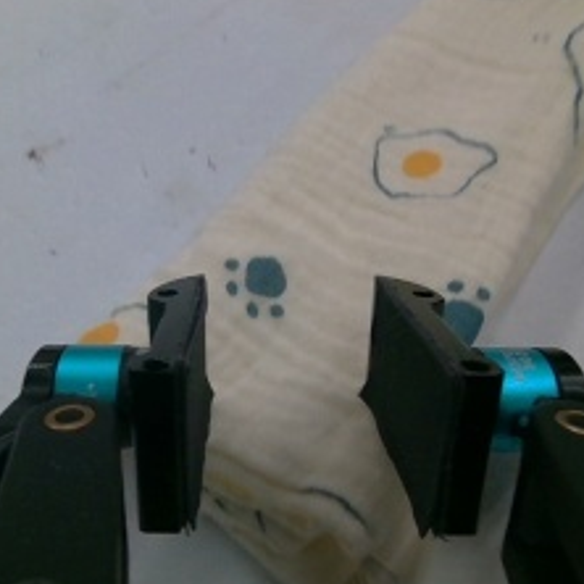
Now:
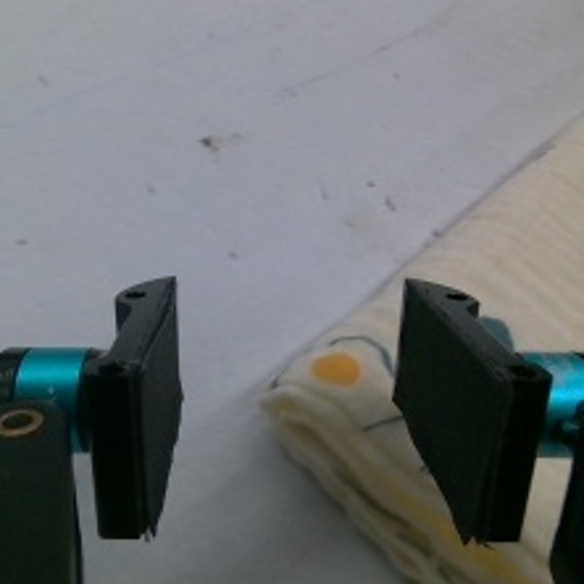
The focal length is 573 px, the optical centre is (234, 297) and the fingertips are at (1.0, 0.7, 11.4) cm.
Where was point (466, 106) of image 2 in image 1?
[293, 48]
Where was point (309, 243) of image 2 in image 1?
[127, 223]
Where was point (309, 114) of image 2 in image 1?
[132, 100]
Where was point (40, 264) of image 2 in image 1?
out of view
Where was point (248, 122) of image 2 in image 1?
[73, 124]
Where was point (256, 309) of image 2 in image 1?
[75, 296]
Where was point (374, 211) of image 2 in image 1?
[194, 176]
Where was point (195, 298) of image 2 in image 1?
[17, 299]
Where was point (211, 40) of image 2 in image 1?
[40, 57]
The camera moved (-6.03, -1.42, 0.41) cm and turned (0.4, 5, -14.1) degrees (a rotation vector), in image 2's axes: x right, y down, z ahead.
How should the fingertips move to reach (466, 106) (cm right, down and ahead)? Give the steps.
Match in image 1: (293, 48)
Lens distortion: small
Corrected for the turn = (293, 48) rotated by (-0.4, -5, 14.1) degrees = (301, 71)
Disparity in x = 301 - 466 = -165 px
Pixels from centre = 301 - 234 = 67 px
Depth = (focal length * move right - pixels from centre * move ahead) / disparity = (573 * (-6.03) - 67 * 0.41) / (-165) = (-3455.19 - 27.47) / (-165) = -3482.66 / (-165) = 21.1 cm
Right of the camera = (x - centre x) * depth / focal length = (466 - 234) * 21.1 / 573 = 8.5 cm
Down from the camera = (y - centre y) * depth / focal length = (106 - 297) * 21.1 / 573 = -7.0 cm
Offset = (right, down, depth) - fingertips = (8.5, -7.0, 21.1) - (1.0, 0.7, 11.4) = (7.5, -7.7, 9.7) cm
Is that point where the fingertips would close? no
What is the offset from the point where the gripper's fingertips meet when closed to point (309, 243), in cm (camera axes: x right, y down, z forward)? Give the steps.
Match in image 1: (127, 223)
Lens distortion: small
Corrected for the turn = (127, 223) rotated by (-0.4, -5, 14.1) degrees = (96, 195)
Disparity in x = 96 - 309 = -213 px
Pixels from centre = 96 - 234 = -138 px
Depth = (focal length * move right - pixels from centre * move ahead) / disparity = (573 * (-6.03) - (-138) * 0.41) / (-213) = (-3455.19 - (-56.58)) / (-213) = -3398.61 / (-213) = 16.0 cm
Right of the camera = (x - centre x) * depth / focal length = (309 - 234) * 16.0 / 573 = 2.1 cm
Down from the camera = (y - centre y) * depth / focal length = (243 - 297) * 16.0 / 573 = -1.5 cm
Offset = (right, down, depth) - fingertips = (2.1, -1.5, 16.0) - (1.0, 0.7, 11.4) = (1.1, -2.2, 4.6) cm
Is that point where the fingertips would close? no
